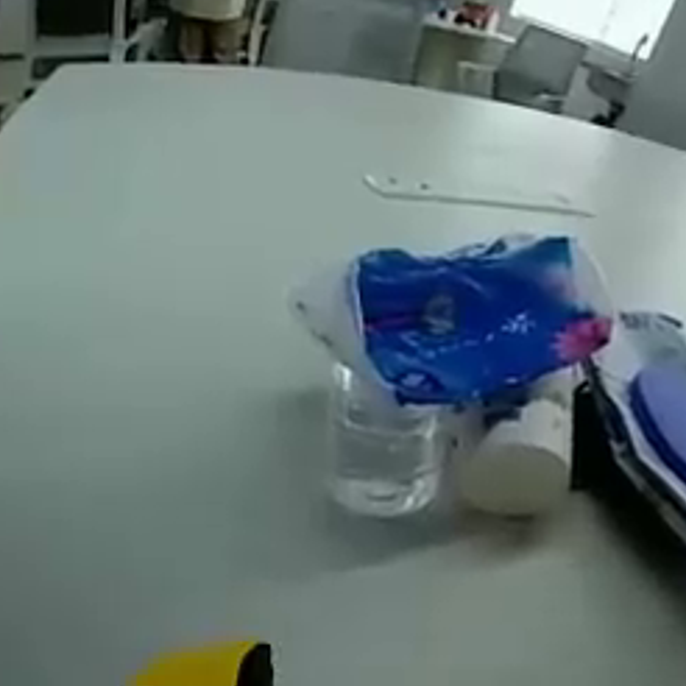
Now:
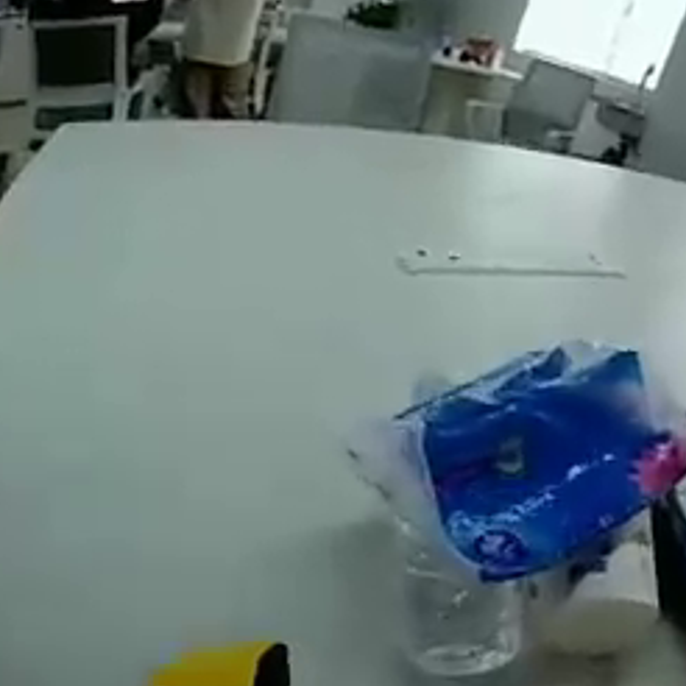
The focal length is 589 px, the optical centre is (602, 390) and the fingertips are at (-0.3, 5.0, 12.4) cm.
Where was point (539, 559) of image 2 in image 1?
[453, 394]
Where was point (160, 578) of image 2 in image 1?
[120, 425]
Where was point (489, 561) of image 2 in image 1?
[405, 388]
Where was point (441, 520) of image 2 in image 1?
[368, 351]
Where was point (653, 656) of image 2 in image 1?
[569, 521]
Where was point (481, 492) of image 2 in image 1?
[409, 338]
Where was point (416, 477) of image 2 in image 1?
[351, 320]
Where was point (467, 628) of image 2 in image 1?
[389, 467]
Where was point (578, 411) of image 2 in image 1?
[508, 285]
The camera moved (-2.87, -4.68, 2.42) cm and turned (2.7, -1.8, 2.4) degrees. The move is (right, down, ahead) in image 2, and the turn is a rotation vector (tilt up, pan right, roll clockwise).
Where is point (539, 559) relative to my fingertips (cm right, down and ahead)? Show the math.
In image 1: (453, 394)
Lens distortion: small
Corrected for the turn = (453, 394) rotated by (-2.7, 1.8, -2.4) degrees = (473, 427)
Disparity in y = 427 - 559 = -132 px
Pixels from centre = 427 - 390 = 37 px
Depth = (focal length × move down - pixels from centre × move ahead) / disparity = (589 × (-4.68) - 37 × 2.42) / (-132) = (-2756.52 - 89.54) / (-132) = -2846.06 / (-132) = 21.6 cm
Right of the camera ≈ -2.4 cm
Down from the camera ≈ 6.4 cm
Offset = (right, down, depth) - fingertips = (-2.4, 6.4, 21.6) - (-0.3, 5.0, 12.4) = (-2.1, 1.4, 9.2) cm
Would the fingertips close on that exact spot? no
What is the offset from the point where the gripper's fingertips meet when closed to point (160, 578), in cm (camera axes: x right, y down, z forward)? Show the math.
In image 1: (120, 425)
Lens distortion: too large to triangulate
Depth by eye ≈ 19.5 cm
Right of the camera ≈ -19.4 cm
Down from the camera ≈ 8.3 cm
Offset = (right, down, depth) - fingertips = (-19.4, 8.3, 19.5) - (-0.3, 5.0, 12.4) = (-19.1, 3.3, 7.1) cm
Would the fingertips close on that exact spot? no
